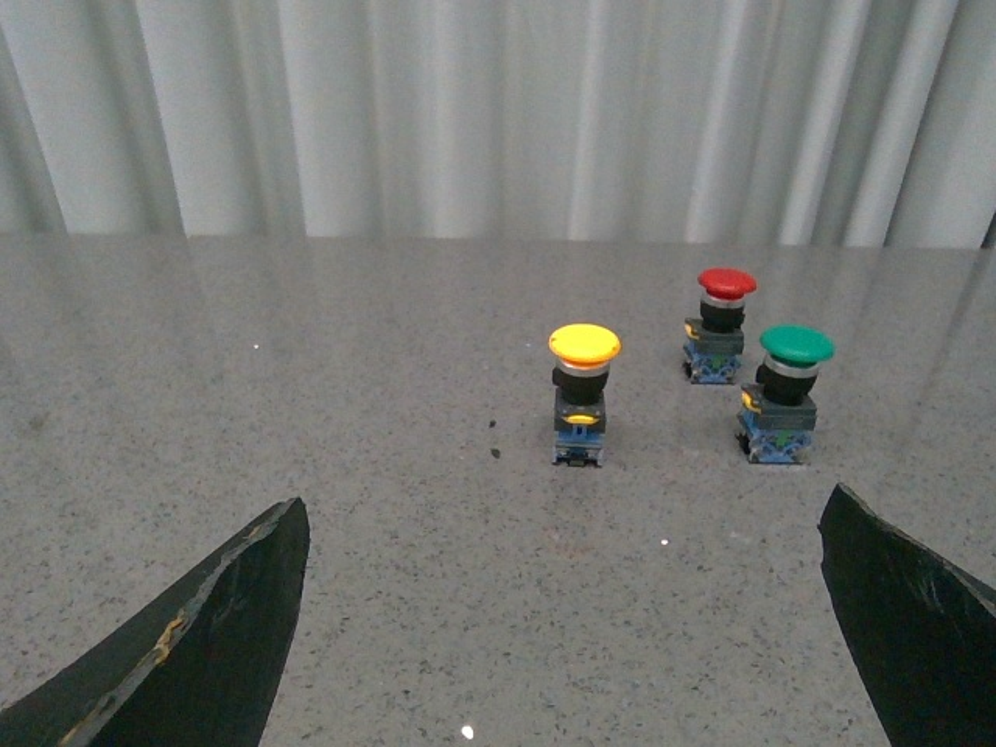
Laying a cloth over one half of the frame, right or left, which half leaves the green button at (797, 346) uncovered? left
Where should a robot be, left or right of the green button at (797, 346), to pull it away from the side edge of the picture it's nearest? left
